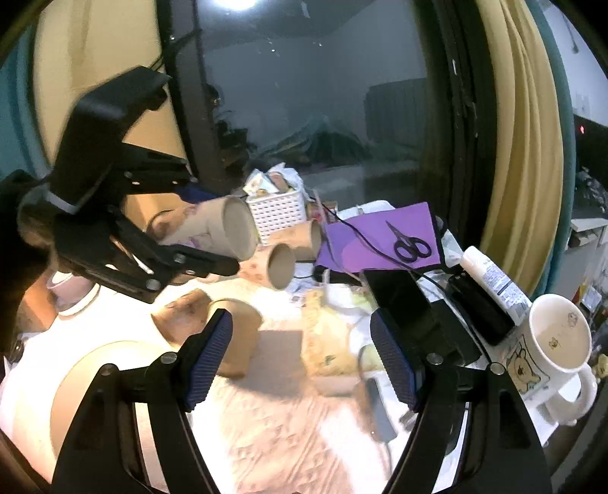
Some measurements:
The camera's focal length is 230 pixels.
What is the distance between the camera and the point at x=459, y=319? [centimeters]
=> 23.7 centimeters
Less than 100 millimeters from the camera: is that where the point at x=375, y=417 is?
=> No
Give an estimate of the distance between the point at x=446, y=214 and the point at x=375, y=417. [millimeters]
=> 921 millimeters
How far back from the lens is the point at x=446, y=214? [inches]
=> 32.8 inches
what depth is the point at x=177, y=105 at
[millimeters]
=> 403 millimeters
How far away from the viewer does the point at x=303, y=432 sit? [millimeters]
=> 178 millimeters
